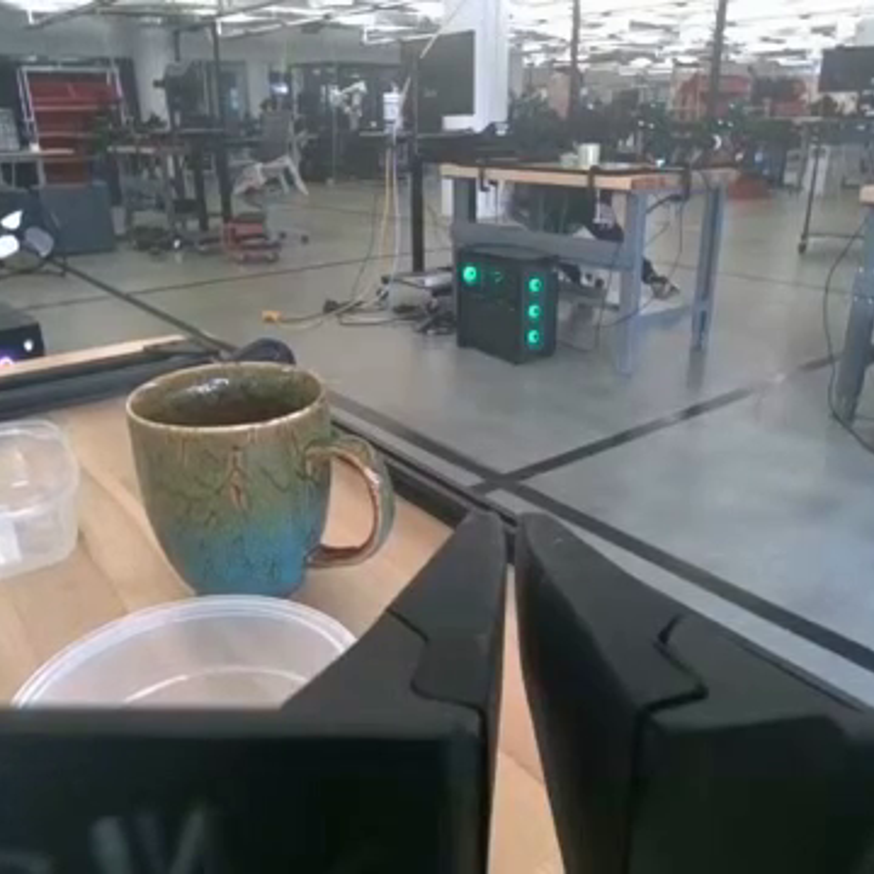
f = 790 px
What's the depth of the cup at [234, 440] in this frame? Somewhere near 0.361 m.
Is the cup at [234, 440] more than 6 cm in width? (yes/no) Yes
